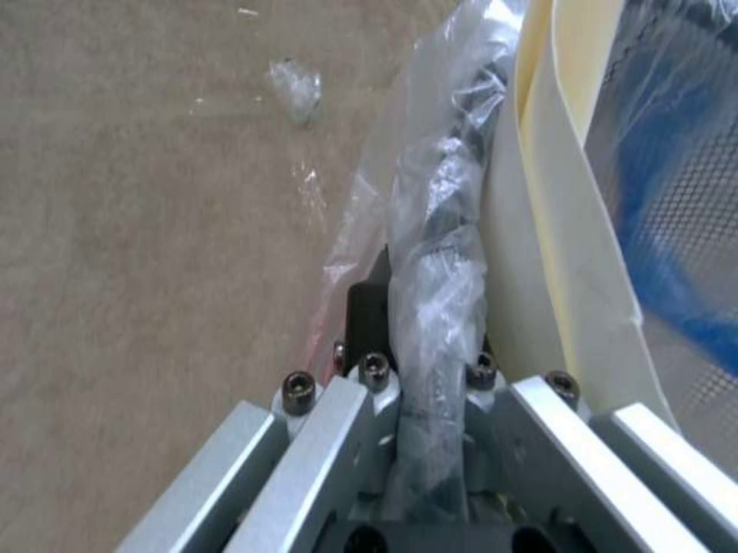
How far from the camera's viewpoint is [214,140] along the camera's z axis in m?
0.610

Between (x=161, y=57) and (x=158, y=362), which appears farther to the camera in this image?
(x=161, y=57)

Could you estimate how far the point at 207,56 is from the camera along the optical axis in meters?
0.666

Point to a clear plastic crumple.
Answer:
(296, 87)

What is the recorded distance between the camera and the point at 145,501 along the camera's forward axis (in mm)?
407

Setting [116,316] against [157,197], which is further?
[157,197]

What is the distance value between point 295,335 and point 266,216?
157 mm

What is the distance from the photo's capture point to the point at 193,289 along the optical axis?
1.676 ft

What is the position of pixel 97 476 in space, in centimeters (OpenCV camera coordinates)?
(-29.4, 16.4, 39.8)

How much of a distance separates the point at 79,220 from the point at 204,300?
17.4 cm

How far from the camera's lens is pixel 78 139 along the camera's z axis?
51.9cm

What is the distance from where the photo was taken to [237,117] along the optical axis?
0.645m

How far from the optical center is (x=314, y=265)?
0.601 metres

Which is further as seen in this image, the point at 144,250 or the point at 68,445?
the point at 144,250

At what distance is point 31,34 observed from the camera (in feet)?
1.791

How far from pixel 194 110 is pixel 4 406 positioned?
0.394 metres

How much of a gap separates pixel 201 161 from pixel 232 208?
0.077m

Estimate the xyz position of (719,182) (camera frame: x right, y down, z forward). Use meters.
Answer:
(0.145, -0.028, 0.154)
